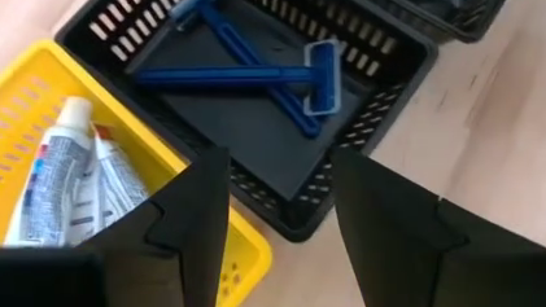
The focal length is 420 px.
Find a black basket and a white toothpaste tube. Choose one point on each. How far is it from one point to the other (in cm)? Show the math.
Black basket: at (288, 7), depth ~ 24.3 cm
White toothpaste tube: at (40, 220), depth ~ 19.9 cm
Offset across the image ~ 16.5 cm
Depth offset = 24.3 - 19.9 = 4.4 cm
Straight-line distance = sqrt(offset across the image**2 + depth offset**2) = sqrt(16.5**2 + 4.4**2) = 17.1 cm
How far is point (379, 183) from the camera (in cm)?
8.1
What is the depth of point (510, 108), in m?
0.237
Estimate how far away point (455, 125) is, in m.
0.236
